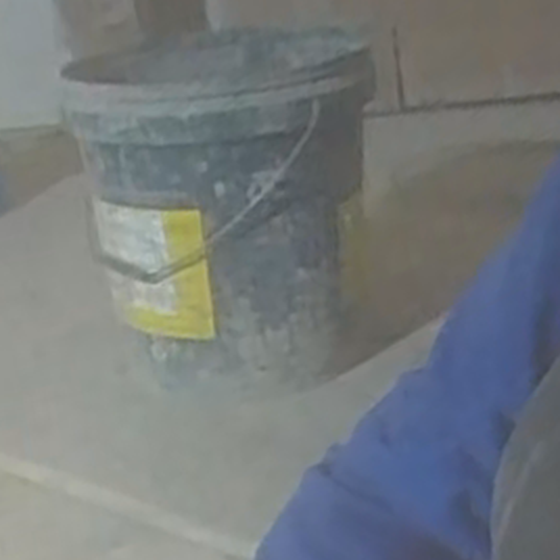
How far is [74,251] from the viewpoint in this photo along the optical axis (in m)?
1.799

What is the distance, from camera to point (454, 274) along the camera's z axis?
168.3 cm

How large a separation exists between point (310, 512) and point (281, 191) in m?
0.792

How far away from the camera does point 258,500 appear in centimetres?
110.3

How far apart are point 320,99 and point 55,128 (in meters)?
1.492

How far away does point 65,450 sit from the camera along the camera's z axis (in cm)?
126.7

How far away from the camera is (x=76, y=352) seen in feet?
4.841

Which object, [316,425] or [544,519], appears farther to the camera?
[316,425]

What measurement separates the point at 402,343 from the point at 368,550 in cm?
100.0

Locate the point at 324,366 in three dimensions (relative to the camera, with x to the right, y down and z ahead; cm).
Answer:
(4.7, 9.1, 131.8)

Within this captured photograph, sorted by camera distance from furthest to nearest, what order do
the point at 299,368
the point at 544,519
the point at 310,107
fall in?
1. the point at 299,368
2. the point at 310,107
3. the point at 544,519

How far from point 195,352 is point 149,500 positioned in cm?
18.0

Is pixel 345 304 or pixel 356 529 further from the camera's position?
pixel 345 304

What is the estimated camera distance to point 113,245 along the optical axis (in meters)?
1.267

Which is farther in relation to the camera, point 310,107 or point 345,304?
point 345,304

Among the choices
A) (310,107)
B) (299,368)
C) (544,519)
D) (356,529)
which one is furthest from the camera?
(299,368)

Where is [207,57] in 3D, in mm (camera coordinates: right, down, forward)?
(-80, -244, 1407)

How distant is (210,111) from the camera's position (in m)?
1.170

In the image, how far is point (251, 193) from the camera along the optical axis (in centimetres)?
119.0

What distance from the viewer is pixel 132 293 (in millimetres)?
1284

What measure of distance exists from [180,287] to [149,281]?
0.103 feet

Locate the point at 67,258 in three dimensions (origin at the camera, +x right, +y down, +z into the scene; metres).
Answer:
(-0.301, -0.031, 1.786)

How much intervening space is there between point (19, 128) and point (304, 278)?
145.9 centimetres
